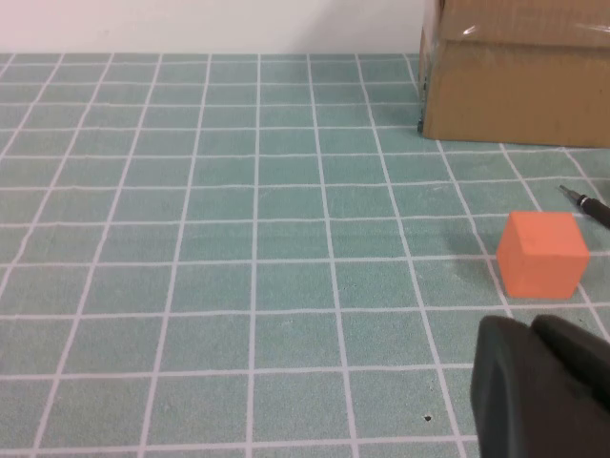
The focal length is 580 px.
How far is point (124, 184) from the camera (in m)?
0.426
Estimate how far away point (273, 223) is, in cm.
39.2
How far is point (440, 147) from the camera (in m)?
0.468
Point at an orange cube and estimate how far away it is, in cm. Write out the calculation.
Pixel: (541, 253)
Edges: (496, 254), (588, 256)
Size in the image = √((588 − 496)² + (256 − 254)²) = 92 px
Physical size ≈ 5.5 cm
Depth = focal length × physical size / size in the image = 580 × 5.5 / 92 = 34.7 cm
